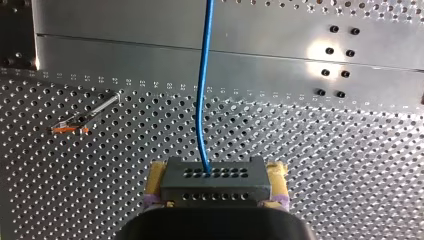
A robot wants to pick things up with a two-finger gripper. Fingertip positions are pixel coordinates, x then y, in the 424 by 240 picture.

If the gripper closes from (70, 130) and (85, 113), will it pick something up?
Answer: No

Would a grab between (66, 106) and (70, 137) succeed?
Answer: Yes

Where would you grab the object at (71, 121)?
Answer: [[77, 133], [78, 110]]

